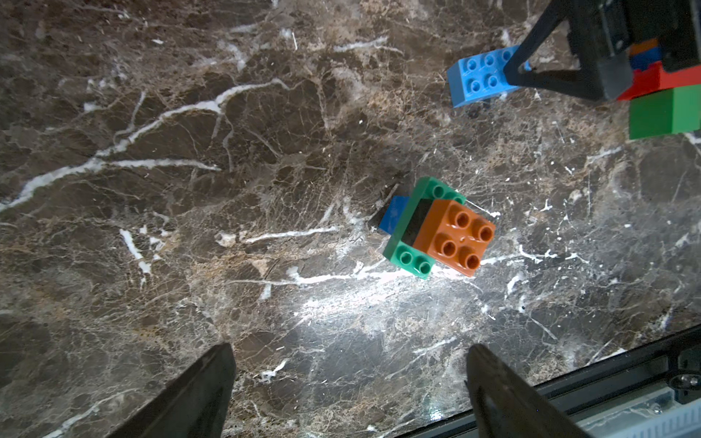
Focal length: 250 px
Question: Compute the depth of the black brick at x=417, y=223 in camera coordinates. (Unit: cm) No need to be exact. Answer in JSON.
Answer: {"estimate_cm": 16}

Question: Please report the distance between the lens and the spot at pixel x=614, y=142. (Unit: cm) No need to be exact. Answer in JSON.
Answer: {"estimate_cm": 26}

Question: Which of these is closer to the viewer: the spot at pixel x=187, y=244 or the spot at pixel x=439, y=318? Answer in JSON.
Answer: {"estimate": "spot at pixel x=187, y=244"}

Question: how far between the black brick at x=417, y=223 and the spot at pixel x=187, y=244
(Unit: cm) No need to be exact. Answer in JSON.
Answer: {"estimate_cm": 19}

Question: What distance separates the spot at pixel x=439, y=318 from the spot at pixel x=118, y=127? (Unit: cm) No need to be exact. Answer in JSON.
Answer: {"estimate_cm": 32}

